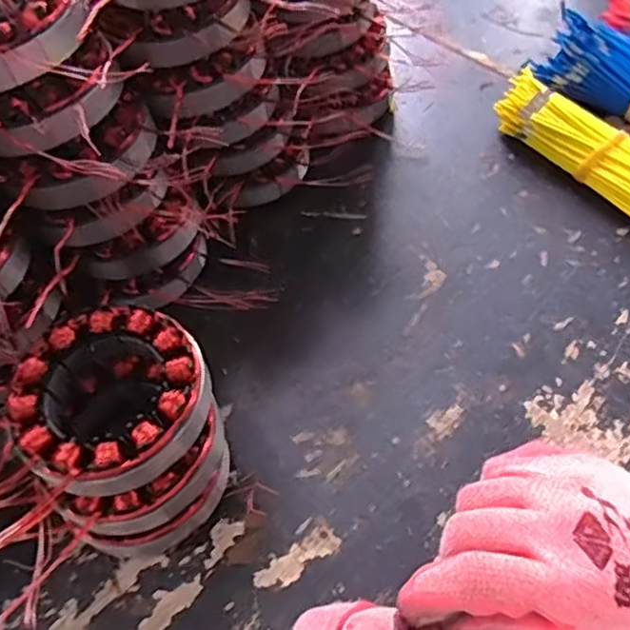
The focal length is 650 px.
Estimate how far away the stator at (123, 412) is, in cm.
30.4
